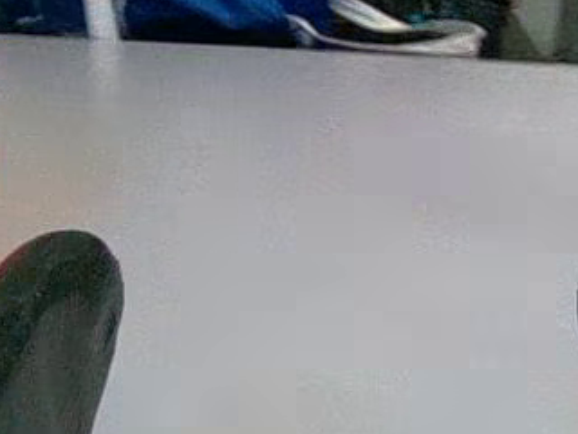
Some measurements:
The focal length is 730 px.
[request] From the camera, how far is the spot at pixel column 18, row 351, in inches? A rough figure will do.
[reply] about 3 inches
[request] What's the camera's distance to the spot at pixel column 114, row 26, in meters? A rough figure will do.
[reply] about 0.73 meters
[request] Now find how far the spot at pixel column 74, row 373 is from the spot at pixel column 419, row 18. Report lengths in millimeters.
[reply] about 856 millimeters
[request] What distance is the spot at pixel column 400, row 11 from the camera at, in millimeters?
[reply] about 910 millimeters
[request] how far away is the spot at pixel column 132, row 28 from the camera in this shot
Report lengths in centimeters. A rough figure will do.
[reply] about 74 centimeters
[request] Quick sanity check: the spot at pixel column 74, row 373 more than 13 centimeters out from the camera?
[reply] no
